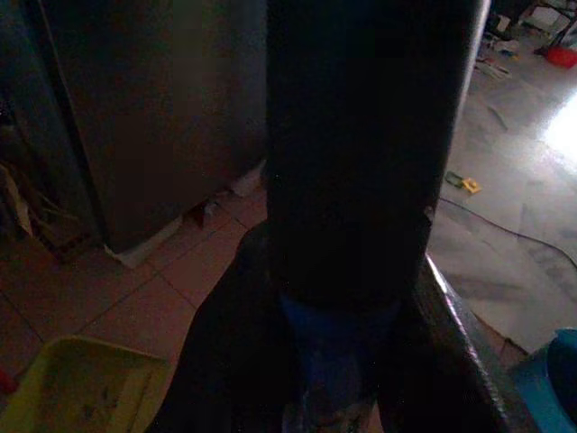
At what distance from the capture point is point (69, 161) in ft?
2.20

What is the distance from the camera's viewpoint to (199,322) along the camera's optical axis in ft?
0.21

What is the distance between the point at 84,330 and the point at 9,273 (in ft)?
0.78

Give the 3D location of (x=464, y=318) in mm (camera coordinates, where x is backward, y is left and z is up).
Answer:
(-64, -31, -19)

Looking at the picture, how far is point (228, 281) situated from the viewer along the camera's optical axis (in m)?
0.07

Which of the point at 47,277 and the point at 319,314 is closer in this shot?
the point at 319,314

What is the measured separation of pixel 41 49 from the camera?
0.49 meters

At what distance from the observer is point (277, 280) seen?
0.210 ft

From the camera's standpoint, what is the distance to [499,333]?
41.11 inches

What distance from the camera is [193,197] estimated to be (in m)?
0.96

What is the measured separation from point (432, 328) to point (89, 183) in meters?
0.74

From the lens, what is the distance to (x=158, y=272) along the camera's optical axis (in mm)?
939

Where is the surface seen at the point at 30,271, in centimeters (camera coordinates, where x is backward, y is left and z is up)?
(-87.6, 62.3, -14.2)

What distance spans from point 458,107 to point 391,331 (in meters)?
0.04

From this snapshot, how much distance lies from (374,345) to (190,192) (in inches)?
36.36

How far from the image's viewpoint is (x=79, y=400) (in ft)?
2.36

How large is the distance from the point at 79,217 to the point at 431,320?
0.94 meters

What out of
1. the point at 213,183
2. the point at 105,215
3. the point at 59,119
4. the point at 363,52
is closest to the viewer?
the point at 363,52

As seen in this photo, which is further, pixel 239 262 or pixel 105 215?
pixel 105 215

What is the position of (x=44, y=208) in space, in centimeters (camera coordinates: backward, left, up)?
(-86.0, 57.7, 0.8)

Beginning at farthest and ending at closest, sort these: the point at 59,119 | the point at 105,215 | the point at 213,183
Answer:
the point at 213,183 > the point at 105,215 > the point at 59,119

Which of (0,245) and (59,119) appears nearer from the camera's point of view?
(59,119)

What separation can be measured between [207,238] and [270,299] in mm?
995
